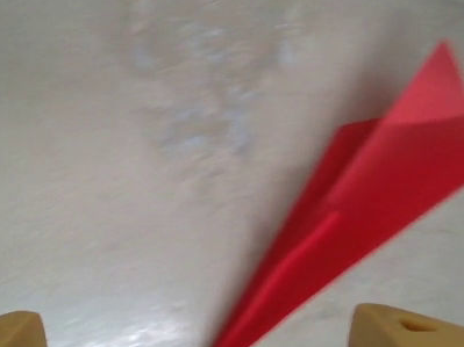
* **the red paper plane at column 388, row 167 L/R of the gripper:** right
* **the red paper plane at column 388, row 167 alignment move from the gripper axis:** 94 millimetres right, 26 millimetres down
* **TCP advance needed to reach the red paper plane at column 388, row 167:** 125 millimetres
